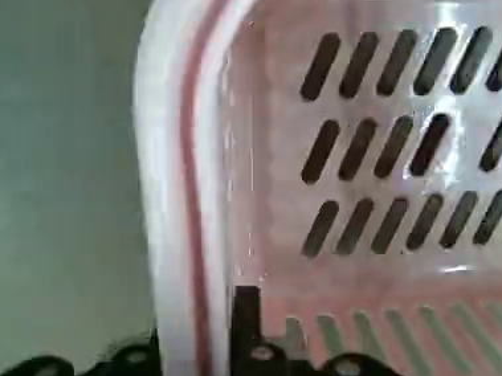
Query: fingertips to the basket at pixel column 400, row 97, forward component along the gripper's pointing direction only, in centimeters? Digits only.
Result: 10.8
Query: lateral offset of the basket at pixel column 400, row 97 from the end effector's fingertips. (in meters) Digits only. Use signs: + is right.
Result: 0.086
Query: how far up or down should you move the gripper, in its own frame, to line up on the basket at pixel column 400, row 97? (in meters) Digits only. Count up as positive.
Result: 0.059
